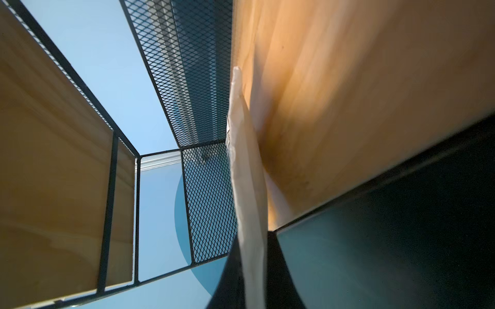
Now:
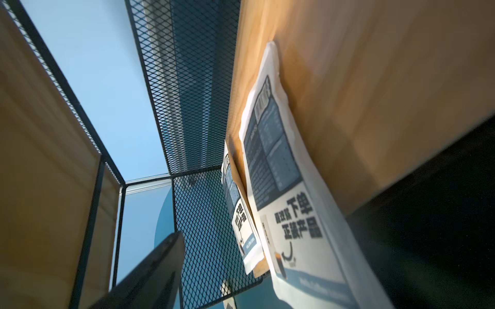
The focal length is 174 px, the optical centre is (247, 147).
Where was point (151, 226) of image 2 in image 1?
[170, 198]
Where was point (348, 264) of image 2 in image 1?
moved
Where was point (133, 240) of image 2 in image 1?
[155, 210]
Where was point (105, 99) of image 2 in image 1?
[118, 78]
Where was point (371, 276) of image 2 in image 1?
moved
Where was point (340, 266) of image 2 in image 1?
moved
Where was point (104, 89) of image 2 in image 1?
[115, 69]
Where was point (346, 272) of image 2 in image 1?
moved
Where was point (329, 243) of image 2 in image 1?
moved
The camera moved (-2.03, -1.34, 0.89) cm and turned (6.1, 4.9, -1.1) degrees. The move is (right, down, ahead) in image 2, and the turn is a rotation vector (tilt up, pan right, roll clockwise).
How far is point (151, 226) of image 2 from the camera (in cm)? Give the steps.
Same point in image 1: (170, 198)
Lens distortion: small
Corrected for the turn = (170, 198) rotated by (-6.1, -4.9, 1.1) degrees = (147, 220)
Disparity in y = 220 - 226 = -6 px, too small to triangulate
Depth by eye ≈ 60.5 cm
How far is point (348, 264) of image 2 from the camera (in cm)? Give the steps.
Same point in image 1: it moved, so can't triangulate
Depth by eye ≈ 6.5 cm
